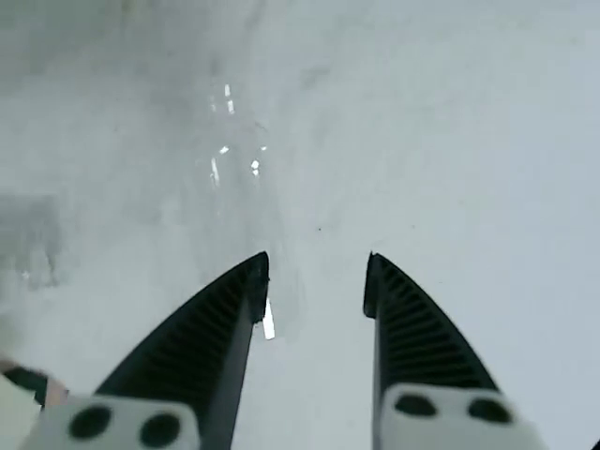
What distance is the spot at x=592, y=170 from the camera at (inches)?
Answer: 14.0
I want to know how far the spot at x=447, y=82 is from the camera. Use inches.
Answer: 10.4
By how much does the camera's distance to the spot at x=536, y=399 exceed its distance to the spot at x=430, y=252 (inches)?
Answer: 3.7
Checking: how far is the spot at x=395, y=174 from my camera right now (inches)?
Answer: 10.1
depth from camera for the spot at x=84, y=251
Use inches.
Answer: 7.4
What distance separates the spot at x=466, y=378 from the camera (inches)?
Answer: 3.4
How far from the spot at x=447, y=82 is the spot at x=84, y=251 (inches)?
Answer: 8.9
